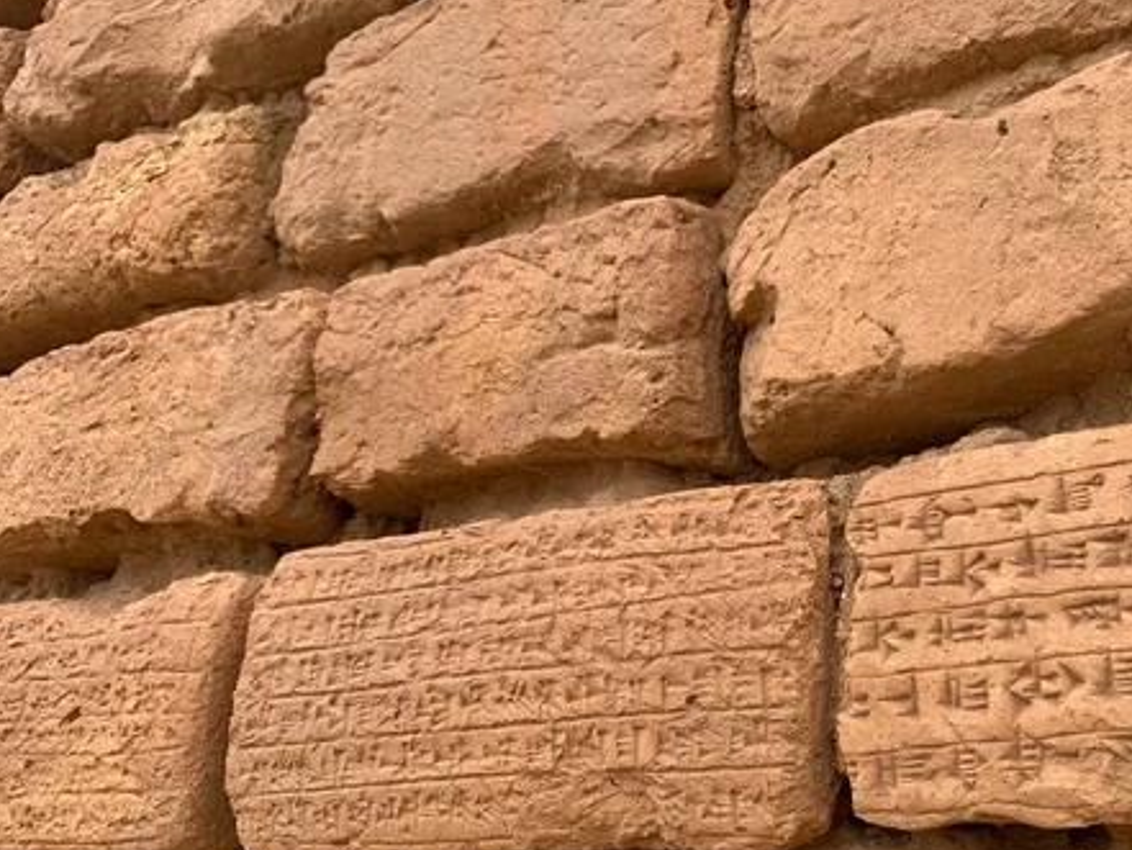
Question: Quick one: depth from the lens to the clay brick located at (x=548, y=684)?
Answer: approx. 0.995m

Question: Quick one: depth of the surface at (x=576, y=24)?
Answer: approx. 1.126m

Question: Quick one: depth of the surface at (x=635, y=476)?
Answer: approx. 1.042m

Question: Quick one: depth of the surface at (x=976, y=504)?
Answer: approx. 0.928m

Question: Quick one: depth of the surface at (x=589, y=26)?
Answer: approx. 1.120m

